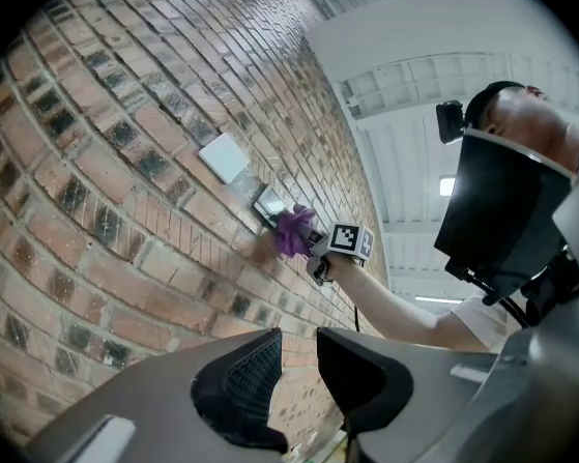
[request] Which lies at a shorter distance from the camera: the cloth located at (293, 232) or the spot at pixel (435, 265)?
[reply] The cloth located at (293, 232).
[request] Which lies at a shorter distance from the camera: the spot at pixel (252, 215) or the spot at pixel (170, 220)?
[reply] The spot at pixel (170, 220).
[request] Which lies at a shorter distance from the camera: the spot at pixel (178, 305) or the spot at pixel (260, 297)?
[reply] The spot at pixel (178, 305).
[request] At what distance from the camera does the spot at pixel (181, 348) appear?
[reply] Approx. 8.6 in.
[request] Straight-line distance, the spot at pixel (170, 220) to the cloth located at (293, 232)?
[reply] Approx. 11.6 in.
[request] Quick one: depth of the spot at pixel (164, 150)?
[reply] Approx. 8.9 in.
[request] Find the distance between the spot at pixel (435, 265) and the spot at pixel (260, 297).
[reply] Approx. 124.6 in.
